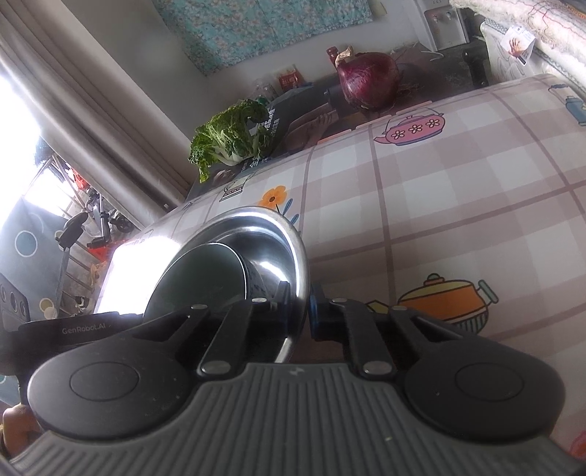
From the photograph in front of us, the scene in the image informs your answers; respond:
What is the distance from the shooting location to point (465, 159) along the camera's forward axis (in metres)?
0.18

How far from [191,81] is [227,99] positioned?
32.7cm

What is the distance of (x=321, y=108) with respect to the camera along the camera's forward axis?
18.75 inches

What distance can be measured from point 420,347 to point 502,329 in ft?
0.31

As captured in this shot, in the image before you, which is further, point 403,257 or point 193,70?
point 193,70

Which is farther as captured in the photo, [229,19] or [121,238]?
[121,238]

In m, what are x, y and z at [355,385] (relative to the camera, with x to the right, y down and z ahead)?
(0.013, 0.035, 0.049)

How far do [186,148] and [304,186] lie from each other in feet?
4.87

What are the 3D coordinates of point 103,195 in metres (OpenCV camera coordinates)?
(-1.108, -0.149, 1.293)

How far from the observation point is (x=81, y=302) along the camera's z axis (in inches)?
63.88

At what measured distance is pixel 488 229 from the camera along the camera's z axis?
144 mm

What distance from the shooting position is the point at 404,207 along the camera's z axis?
19.2 centimetres

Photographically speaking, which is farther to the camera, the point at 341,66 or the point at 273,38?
the point at 273,38

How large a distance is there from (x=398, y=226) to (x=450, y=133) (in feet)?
0.35

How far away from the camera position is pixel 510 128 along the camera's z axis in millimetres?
171

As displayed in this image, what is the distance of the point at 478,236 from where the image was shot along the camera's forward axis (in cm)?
14.5

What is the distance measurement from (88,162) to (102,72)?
532mm

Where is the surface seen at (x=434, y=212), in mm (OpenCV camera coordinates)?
(97, -6, 174)

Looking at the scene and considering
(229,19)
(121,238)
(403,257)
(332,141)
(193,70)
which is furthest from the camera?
(121,238)

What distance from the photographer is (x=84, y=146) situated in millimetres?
1100

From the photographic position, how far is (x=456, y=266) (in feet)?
0.47

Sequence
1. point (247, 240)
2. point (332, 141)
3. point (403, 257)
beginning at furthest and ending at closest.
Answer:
point (332, 141), point (247, 240), point (403, 257)

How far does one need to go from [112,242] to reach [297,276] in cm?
222.2
